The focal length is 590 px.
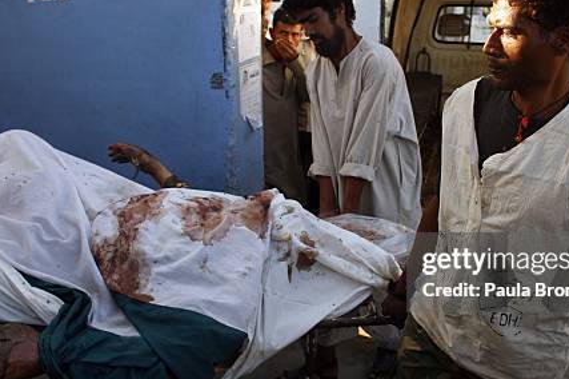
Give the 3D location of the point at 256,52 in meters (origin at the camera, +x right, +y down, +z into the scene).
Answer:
(-0.16, -0.80, 3.45)

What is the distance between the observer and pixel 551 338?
1479mm

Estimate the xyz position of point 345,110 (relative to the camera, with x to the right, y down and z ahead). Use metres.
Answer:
(0.28, -0.36, 2.69)

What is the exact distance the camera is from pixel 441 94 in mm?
6882

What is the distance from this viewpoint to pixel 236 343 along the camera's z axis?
77.6 inches

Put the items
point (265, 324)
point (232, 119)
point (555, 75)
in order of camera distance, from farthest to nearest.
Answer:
point (232, 119) > point (265, 324) > point (555, 75)

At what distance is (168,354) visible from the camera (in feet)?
6.20

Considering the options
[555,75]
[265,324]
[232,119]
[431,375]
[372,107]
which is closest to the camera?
[555,75]

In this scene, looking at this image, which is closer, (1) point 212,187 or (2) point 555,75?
(2) point 555,75

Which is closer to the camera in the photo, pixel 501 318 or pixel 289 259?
pixel 501 318

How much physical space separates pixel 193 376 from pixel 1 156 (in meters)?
1.27

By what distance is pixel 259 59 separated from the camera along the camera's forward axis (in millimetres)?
3481

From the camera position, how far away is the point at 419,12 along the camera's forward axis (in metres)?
6.71

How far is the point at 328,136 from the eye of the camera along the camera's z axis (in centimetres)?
282

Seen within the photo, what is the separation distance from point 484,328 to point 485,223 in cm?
28

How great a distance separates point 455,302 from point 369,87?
1.24 m

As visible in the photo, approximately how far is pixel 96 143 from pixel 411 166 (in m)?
1.87

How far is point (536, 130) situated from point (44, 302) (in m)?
1.64

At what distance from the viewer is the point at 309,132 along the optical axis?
3.89 m

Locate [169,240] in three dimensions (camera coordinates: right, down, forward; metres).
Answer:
(-0.41, 0.18, 2.16)

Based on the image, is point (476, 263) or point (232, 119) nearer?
point (476, 263)

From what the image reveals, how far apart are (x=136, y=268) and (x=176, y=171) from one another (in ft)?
4.52

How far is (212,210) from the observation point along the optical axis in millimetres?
2331
